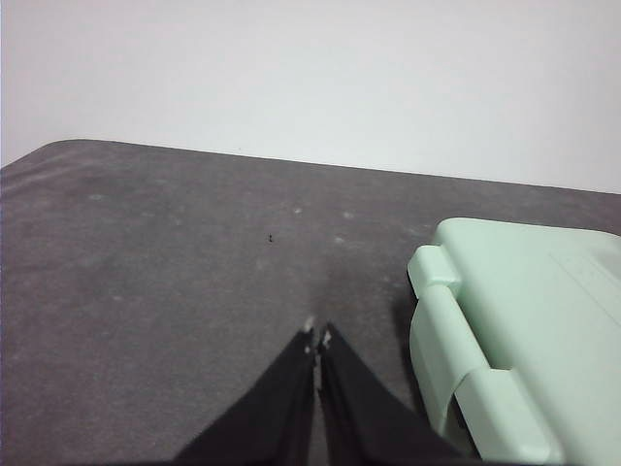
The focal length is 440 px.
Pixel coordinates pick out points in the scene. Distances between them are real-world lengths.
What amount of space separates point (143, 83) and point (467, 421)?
63.3 cm

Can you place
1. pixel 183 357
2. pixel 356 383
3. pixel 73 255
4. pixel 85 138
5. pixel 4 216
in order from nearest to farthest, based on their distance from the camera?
pixel 356 383 → pixel 183 357 → pixel 73 255 → pixel 4 216 → pixel 85 138

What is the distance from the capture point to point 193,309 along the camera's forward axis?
35.2cm

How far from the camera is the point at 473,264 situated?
0.291 m

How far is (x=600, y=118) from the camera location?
0.703 meters

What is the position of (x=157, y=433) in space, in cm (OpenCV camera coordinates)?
(-9.1, 11.4, 25.2)

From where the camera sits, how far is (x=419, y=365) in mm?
288

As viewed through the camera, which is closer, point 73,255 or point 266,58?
point 73,255

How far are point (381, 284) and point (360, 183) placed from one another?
0.893 ft

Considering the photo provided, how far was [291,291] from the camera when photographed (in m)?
0.390

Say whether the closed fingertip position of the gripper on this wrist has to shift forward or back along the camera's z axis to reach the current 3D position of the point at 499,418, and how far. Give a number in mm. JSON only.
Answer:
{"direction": "forward", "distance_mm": 68}

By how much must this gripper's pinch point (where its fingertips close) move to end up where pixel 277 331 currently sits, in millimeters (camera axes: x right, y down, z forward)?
(-32, 46, 218)

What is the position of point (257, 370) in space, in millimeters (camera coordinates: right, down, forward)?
(-41, 94, 303)

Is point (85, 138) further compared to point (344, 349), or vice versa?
point (85, 138)

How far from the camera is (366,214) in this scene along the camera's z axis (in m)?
0.561

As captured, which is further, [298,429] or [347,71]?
[347,71]

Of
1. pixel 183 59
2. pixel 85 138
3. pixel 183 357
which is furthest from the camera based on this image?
pixel 85 138

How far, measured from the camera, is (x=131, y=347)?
12.14 inches

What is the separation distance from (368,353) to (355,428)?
0.266 m

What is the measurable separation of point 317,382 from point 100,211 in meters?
0.436

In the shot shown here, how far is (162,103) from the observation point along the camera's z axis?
66.7 centimetres

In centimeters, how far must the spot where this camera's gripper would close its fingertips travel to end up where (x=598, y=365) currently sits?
16.3

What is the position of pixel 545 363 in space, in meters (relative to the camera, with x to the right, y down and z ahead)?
(0.108, 0.062, 0.210)

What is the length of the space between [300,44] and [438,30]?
0.646ft

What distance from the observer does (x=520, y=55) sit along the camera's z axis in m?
0.651

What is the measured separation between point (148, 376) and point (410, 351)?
0.177m

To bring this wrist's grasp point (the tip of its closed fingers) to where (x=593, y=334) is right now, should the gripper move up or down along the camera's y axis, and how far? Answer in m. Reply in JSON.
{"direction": "down", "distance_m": 0.023}
